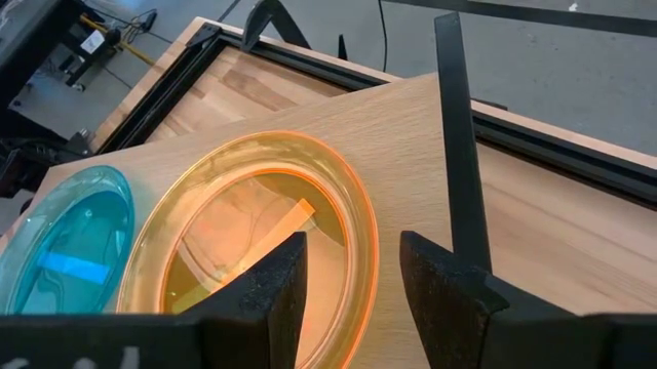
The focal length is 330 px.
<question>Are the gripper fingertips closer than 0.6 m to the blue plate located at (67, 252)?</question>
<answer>yep</answer>
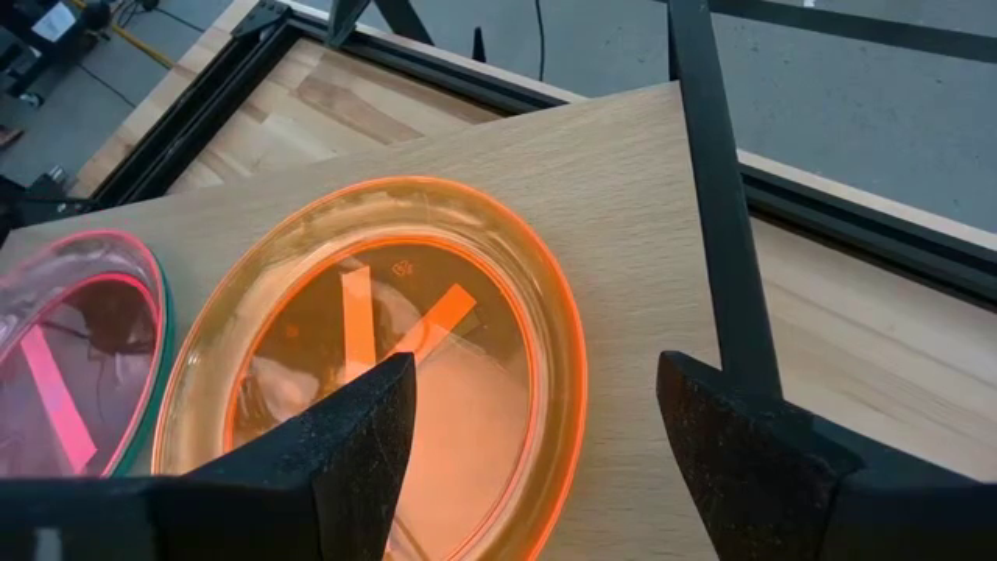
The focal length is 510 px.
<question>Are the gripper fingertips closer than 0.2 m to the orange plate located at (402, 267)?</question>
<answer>yep</answer>
